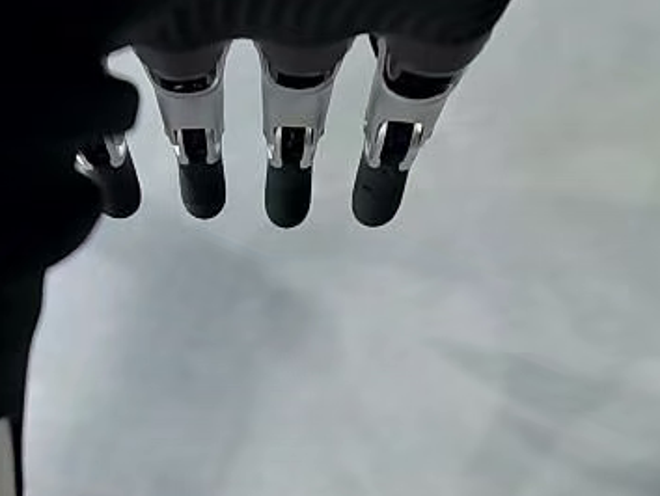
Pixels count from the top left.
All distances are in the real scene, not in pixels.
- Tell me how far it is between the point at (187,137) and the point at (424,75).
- Roughly 0.07 meters.
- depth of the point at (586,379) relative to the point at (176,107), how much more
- Roughly 0.14 meters.
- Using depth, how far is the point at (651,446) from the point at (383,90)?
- Roughly 0.25 meters.
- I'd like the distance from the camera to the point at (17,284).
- Roughly 0.06 meters.
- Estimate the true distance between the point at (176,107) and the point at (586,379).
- Roughly 0.23 meters.
